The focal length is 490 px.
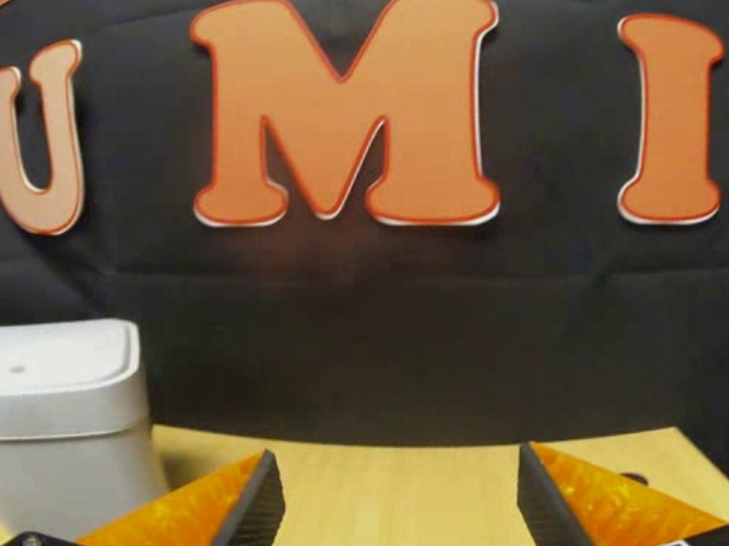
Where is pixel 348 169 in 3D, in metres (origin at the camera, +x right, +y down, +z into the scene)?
(-0.019, -0.131, 0.525)

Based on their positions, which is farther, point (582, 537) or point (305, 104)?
point (305, 104)

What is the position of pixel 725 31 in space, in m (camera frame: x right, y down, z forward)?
(0.480, -0.358, 0.418)

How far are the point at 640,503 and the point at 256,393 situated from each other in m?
0.59

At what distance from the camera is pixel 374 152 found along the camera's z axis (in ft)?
1.69

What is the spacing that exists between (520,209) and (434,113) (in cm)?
15.8

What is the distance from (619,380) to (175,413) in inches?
25.19

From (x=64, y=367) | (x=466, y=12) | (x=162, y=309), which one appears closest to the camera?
(x=64, y=367)

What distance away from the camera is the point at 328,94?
0.50m

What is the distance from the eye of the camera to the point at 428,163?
1.686 ft

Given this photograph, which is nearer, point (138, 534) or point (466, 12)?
point (138, 534)

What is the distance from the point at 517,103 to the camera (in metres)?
0.49

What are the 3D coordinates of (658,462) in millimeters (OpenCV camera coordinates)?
(397, 300, 515)

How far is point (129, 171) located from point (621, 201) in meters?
0.62

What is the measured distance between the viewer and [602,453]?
0.56 metres

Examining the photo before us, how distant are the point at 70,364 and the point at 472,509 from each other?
17.83 inches

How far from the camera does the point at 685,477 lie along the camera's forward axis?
1.529ft

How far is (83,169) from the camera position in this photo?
550 mm

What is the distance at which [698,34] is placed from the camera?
0.43 metres

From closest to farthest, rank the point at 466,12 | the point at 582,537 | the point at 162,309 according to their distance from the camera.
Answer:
the point at 582,537
the point at 466,12
the point at 162,309

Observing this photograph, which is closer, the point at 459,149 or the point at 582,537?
the point at 582,537

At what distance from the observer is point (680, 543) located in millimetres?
65

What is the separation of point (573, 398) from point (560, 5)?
572 mm
